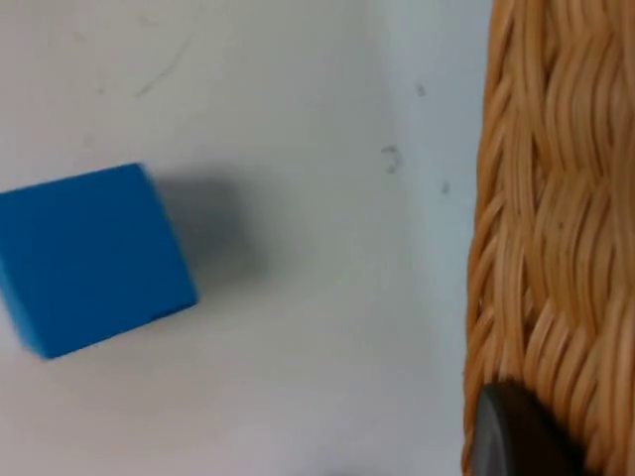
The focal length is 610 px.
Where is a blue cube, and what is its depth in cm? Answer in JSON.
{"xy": [94, 258], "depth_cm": 19.0}
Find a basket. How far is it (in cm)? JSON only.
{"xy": [551, 219], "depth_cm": 8.2}
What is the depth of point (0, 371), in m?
0.217
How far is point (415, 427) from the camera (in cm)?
31.4
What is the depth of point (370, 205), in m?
0.313
